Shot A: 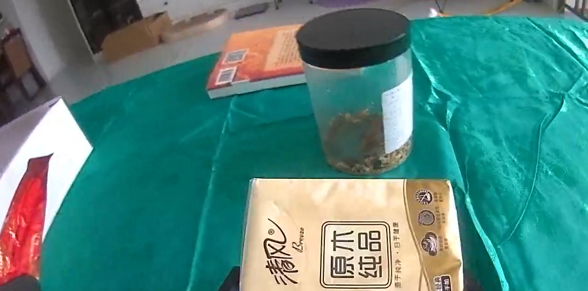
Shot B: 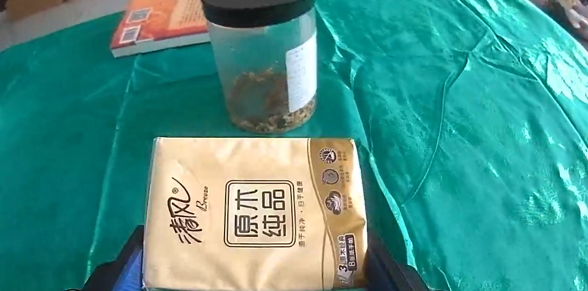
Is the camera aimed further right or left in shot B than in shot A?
right

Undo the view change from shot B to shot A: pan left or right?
right

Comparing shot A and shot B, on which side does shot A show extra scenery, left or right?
left

